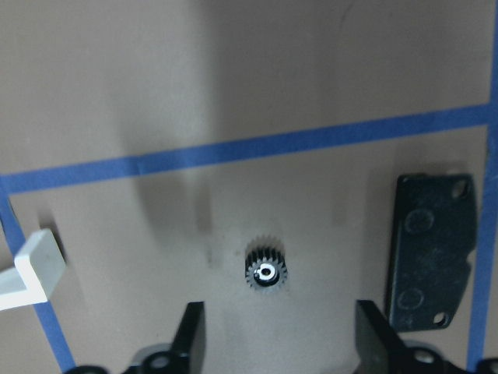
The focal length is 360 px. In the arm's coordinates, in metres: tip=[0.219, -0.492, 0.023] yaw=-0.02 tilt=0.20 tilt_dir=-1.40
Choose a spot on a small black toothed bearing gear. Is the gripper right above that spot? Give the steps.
Small black toothed bearing gear: at (265, 261)
Where the gripper would land: (272, 281)
Offset right in the image ≈ -0.004 m
Offset up in the image ≈ 0.012 m
Image right, in the arm's axes = (cos(yaw), sin(yaw)) = (cos(-0.02), sin(-0.02)) = (1.000, -0.020)
Image up, in the arm's axes = (-sin(yaw), cos(yaw)) = (0.020, 1.000)
Move = offset right * image right + offset up * image up = -0.004 * (1.000, -0.020) + 0.012 * (0.020, 1.000) = (-0.004, 0.012) m
Target = tip + move = (0.219, -0.492) + (-0.004, 0.012) = (0.215, -0.480) m
Length of the move = sqrt((-0.004)^2 + 0.012^2) = 0.013 m
Lined up (within 0.02 m)? 0.013 < 0.02, so yes
